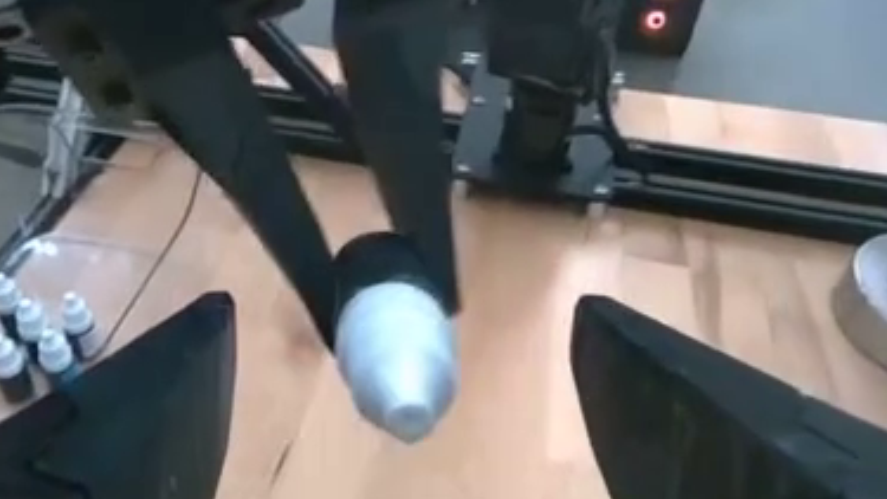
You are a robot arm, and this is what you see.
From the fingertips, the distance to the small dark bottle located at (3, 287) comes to 17.4 inches.
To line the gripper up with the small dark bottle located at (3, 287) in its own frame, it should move 8.8 inches to the left and 6.3 inches down.
